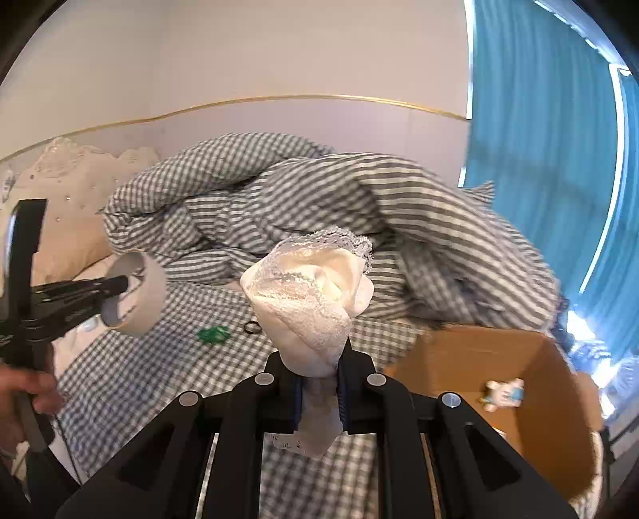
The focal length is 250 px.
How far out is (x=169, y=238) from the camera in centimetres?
57.4

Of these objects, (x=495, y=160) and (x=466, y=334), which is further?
(x=495, y=160)

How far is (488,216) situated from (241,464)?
45.0cm

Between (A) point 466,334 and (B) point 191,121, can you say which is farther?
(B) point 191,121

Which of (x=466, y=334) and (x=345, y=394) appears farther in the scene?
(x=466, y=334)

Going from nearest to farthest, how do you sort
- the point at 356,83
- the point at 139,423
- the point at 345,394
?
the point at 345,394, the point at 139,423, the point at 356,83

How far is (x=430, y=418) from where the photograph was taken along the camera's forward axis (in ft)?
0.202

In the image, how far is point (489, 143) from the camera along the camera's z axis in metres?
1.024

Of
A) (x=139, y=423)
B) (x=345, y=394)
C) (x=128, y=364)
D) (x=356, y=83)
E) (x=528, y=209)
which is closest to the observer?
(x=345, y=394)

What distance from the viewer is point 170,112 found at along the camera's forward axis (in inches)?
48.46

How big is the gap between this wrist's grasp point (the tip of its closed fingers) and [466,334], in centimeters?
27.8

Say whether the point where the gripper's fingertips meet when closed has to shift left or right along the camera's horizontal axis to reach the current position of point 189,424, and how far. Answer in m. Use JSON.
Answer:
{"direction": "left", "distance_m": 0.037}

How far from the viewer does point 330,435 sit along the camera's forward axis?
0.345 ft

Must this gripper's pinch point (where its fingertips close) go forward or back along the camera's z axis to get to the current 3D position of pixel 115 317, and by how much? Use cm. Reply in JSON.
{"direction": "forward", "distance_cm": 5.8}

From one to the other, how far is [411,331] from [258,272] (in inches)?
18.83

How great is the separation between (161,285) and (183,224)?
463mm

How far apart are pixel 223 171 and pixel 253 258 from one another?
22.9cm

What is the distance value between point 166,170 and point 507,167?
1.639 metres

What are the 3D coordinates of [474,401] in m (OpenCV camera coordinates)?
(0.278, 0.238, 0.329)

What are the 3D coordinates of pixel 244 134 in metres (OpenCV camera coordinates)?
(-0.194, -0.348, 0.554)

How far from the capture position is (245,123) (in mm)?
1224

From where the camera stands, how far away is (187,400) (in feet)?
0.203

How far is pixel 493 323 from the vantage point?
0.312 meters

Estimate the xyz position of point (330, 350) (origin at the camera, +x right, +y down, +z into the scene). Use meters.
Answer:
(0.004, 0.029, 0.084)

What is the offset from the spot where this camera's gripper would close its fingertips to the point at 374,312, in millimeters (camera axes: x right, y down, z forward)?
(117, 59, 391)

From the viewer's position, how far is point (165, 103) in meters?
1.194

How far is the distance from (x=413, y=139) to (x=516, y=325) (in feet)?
3.700
